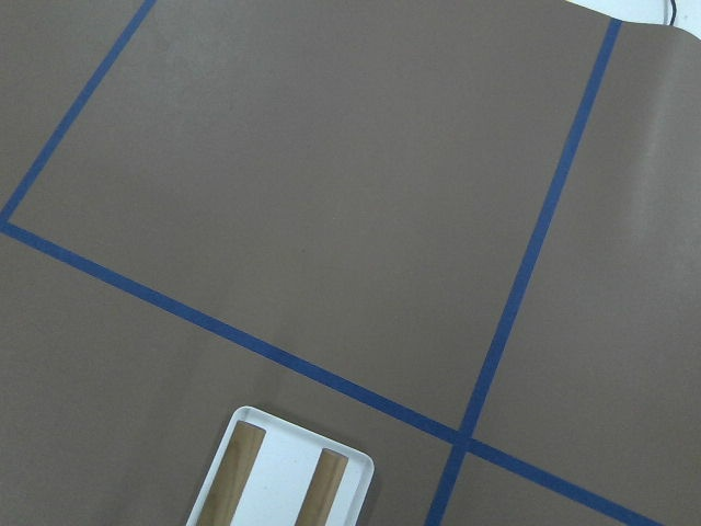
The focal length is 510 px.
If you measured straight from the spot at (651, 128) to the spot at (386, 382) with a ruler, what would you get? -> 30.8 centimeters.
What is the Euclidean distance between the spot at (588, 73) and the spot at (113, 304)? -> 44.0 centimeters.
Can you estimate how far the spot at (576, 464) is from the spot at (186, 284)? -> 31.4 centimeters.
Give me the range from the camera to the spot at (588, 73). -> 44.3 centimeters.
